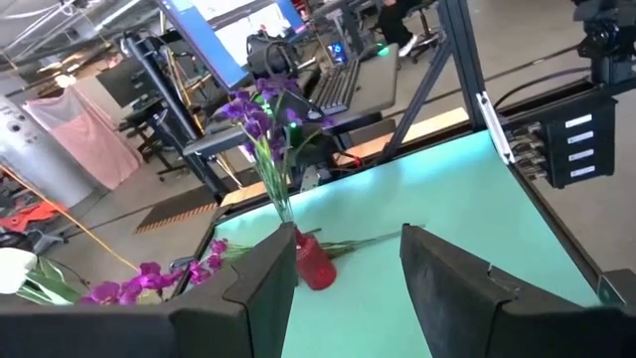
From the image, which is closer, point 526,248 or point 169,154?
point 526,248

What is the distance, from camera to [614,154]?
667 mm

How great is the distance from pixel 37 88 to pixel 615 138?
21.393 ft

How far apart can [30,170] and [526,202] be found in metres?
6.227

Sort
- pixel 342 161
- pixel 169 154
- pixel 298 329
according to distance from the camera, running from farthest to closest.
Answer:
pixel 169 154
pixel 342 161
pixel 298 329

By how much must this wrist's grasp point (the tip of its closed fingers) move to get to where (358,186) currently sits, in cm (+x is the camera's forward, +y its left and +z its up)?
(61.6, -7.4, 0.9)

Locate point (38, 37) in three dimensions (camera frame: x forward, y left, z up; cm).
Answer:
(496.0, 439.6, 224.9)

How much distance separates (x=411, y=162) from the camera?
0.700 m

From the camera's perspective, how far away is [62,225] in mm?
4761

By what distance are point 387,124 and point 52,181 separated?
5833 millimetres

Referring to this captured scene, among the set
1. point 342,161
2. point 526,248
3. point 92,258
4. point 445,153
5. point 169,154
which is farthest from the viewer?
point 169,154

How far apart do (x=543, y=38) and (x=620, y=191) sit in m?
1.907

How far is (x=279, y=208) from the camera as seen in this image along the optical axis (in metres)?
0.511

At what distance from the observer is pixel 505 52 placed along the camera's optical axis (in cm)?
280.7

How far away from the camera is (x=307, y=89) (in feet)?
3.970

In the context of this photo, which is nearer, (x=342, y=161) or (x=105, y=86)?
(x=342, y=161)

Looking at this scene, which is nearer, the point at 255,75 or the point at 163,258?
the point at 255,75

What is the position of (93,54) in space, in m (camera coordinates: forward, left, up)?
(4.954, 3.533, 1.988)

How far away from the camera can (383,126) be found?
0.946m

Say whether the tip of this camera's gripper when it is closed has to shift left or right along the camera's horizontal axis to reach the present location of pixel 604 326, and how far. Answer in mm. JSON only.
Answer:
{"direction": "right", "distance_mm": 24}

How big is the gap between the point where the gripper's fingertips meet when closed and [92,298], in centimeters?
18.5

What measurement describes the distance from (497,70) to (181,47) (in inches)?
98.09

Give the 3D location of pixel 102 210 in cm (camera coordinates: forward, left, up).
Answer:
(465.6, 318.2, -41.3)

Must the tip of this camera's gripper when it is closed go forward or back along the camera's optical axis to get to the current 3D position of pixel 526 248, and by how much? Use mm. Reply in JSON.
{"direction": "forward", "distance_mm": 341}

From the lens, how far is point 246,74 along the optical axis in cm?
108.0

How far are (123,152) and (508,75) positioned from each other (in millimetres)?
5592

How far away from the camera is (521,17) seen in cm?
322.4
